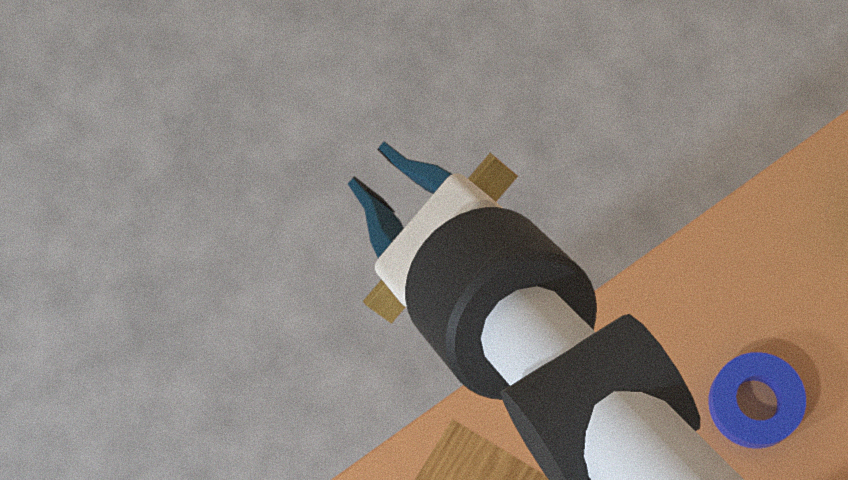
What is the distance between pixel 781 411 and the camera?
110.7 cm

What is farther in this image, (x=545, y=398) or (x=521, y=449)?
(x=521, y=449)

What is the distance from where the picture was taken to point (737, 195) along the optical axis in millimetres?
1171

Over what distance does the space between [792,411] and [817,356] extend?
0.173 ft

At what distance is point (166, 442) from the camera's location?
1.991 m

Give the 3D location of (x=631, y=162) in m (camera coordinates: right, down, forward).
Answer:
(0.270, -0.101, 2.082)

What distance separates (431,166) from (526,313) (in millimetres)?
145

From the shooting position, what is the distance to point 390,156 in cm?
82.5

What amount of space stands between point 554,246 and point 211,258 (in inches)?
55.12

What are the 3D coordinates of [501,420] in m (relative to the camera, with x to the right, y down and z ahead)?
(0.055, 0.127, 1.128)

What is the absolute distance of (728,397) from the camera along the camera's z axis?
1.110 metres

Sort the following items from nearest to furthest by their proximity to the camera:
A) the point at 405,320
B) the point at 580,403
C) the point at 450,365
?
the point at 580,403
the point at 450,365
the point at 405,320

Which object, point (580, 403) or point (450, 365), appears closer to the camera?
point (580, 403)

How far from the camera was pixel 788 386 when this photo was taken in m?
1.111

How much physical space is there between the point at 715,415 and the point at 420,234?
43.8cm

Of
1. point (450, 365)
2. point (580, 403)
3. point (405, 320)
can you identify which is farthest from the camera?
point (405, 320)

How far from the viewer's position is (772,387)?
1.126 m

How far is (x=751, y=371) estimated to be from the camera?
1115 mm

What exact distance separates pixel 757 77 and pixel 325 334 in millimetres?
663

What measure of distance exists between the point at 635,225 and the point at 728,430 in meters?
0.968

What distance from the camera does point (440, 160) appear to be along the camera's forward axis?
2089mm

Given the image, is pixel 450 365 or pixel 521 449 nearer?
pixel 450 365

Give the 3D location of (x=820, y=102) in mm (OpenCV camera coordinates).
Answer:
(521, -181, 2100)
